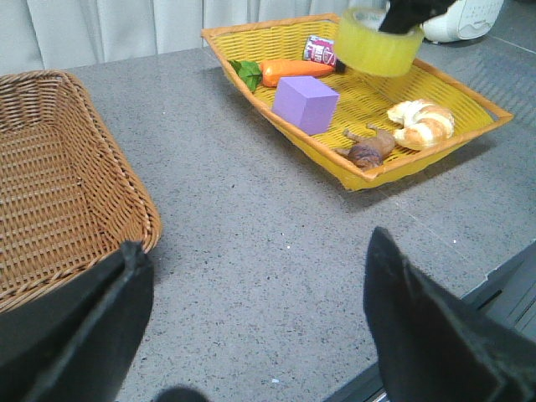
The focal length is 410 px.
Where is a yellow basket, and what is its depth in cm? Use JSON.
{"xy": [367, 95], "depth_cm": 68.1}
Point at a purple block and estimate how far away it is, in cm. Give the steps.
Location: (306, 102)
Opposite edges: (278, 85), (331, 118)
Apparent size = √((331 - 278)² + (118 - 85)²) = 62 px
Real size ≈ 8.4 cm
Depth = focal length · real size / apparent size = 410 · 8.4 / 62 = 55.5 cm
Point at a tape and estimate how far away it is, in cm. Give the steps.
Location: (373, 52)
Opposite edges: (339, 26), (412, 59)
Apparent size = √((412 - 339)² + (59 - 26)²) = 80 px
Real size ≈ 10.3 cm
Depth = focal length · real size / apparent size = 410 · 10.3 / 80 = 52.8 cm
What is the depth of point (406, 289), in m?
0.091
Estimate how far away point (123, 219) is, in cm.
38.1
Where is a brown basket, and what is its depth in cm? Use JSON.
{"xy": [75, 200], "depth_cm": 42.9}
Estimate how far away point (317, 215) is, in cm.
45.9
